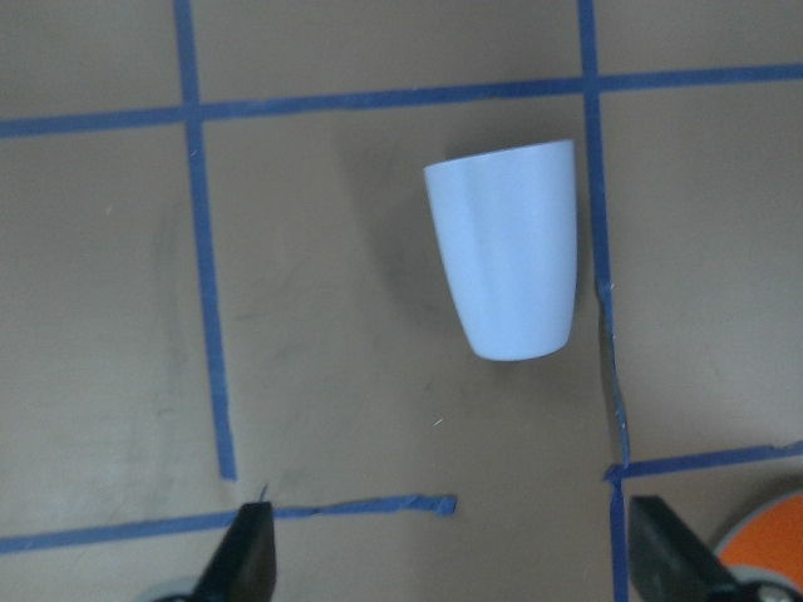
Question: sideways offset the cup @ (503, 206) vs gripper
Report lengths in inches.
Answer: Right by 1.4 in

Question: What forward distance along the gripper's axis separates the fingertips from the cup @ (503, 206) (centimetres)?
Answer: About 13.2 cm

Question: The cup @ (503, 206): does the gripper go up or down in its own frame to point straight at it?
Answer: Up

